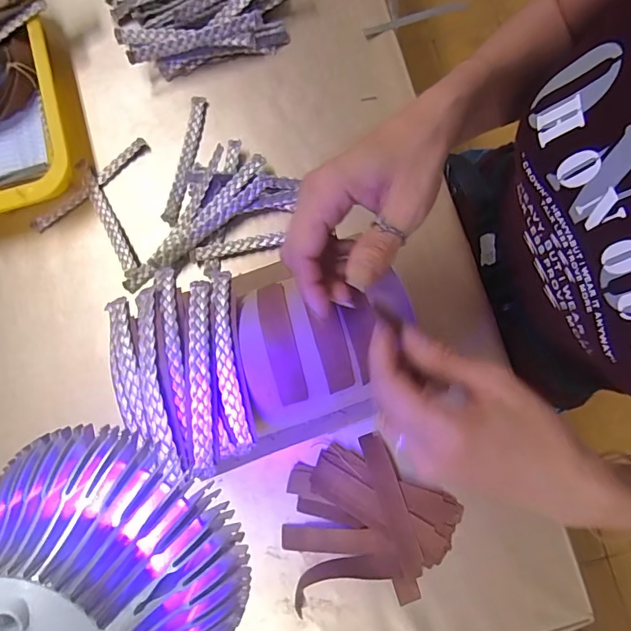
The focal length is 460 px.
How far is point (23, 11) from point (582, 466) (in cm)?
58.9

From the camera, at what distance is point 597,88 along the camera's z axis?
9.10 inches

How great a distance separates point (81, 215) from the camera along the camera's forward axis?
1.454 feet

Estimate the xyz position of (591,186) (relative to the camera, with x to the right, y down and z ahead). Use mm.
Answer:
(148, -69, 244)

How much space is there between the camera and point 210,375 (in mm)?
292

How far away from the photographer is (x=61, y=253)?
0.437 metres

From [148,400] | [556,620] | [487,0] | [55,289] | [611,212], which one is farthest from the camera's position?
[487,0]

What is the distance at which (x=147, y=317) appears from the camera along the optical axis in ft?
0.982

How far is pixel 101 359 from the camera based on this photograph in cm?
42.1

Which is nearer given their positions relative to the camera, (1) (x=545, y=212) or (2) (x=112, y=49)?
(1) (x=545, y=212)

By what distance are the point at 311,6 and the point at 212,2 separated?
10.5 cm

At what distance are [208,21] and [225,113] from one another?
8.9cm

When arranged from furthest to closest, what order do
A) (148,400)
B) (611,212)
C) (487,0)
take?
(487,0)
(148,400)
(611,212)

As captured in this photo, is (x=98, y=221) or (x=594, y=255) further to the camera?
(x=98, y=221)

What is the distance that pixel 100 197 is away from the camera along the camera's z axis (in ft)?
1.451

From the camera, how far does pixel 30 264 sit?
43.7 cm

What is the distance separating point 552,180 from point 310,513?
30.9cm

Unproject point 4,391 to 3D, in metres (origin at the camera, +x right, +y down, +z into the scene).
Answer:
(-0.278, 0.068, 0.409)

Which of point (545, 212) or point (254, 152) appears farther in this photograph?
point (254, 152)

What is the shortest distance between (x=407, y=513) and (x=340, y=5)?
502 millimetres

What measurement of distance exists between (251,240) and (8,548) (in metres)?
0.335

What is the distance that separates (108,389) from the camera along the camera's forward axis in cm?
41.5

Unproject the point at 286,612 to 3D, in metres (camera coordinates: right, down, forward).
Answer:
(-0.024, 0.244, 0.376)
